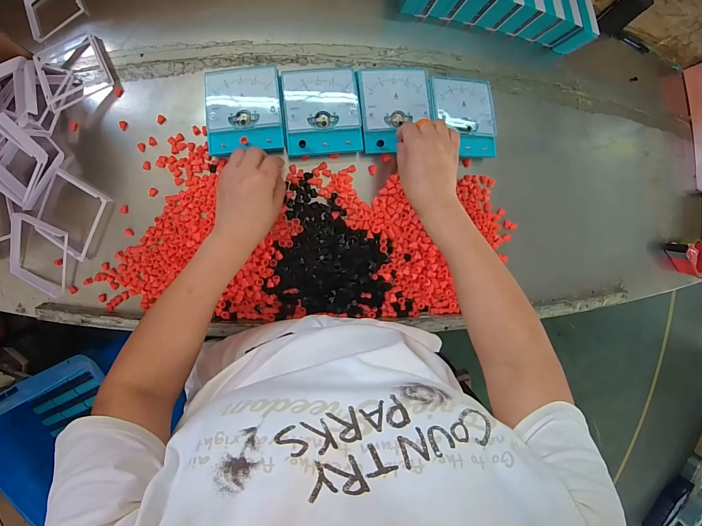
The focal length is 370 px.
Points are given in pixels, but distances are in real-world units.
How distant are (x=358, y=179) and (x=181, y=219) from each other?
0.247m

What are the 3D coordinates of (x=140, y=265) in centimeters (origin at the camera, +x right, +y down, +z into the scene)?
(-28.9, 0.9, 46.0)

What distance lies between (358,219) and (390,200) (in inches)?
2.01

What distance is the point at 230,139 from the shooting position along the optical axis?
43.5 cm

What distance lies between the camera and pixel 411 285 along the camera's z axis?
528 millimetres

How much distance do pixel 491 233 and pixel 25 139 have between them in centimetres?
70.0

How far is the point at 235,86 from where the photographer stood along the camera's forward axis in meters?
0.425

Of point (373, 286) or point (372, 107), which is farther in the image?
point (373, 286)

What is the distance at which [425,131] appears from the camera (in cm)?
41.8

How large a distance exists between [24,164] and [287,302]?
518mm

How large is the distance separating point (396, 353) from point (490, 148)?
0.342 m

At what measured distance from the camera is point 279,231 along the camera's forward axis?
0.484 meters

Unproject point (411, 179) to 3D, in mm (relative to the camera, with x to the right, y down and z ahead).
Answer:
(70, -93, 415)

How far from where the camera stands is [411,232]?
0.516 metres

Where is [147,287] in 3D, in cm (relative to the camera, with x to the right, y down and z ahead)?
(-28.0, 4.1, 46.4)

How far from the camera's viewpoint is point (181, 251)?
18.22 inches

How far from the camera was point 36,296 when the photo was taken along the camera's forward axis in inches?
17.49

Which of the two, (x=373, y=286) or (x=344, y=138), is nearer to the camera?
(x=344, y=138)

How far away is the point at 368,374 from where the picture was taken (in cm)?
29.6

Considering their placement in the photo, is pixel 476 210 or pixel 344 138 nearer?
pixel 344 138

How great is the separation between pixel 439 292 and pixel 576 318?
1311mm
